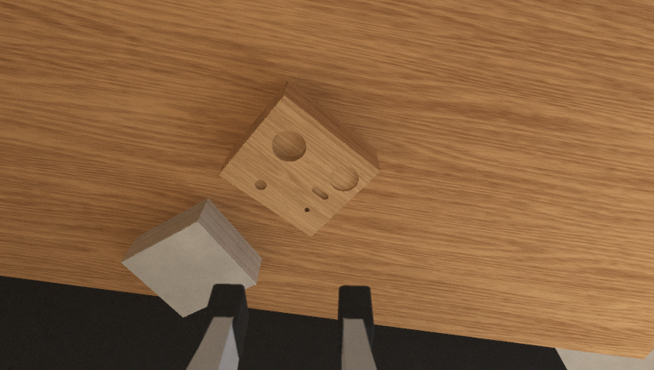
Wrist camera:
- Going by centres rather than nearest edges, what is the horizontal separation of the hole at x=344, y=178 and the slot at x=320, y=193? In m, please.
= 0.036
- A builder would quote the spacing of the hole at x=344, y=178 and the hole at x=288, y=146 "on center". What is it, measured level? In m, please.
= 0.078
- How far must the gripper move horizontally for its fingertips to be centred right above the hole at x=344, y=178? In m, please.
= 0.152
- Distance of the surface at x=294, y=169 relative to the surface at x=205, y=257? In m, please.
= 0.191
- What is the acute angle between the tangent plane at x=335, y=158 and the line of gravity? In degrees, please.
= 90
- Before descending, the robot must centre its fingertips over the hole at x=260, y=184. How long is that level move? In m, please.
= 0.174
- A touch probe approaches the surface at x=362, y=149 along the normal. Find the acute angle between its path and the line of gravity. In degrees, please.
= 90
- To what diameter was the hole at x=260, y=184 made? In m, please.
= 0.015
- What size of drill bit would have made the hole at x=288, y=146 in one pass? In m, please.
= 0.040
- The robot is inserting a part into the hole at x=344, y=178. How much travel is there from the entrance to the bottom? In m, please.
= 0.004
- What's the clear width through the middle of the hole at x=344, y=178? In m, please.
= 0.036
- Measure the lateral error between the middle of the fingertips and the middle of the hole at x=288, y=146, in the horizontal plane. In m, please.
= 0.111
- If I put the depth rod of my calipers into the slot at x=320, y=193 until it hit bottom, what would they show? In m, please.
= 0.005
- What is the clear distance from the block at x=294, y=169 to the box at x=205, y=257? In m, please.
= 0.077
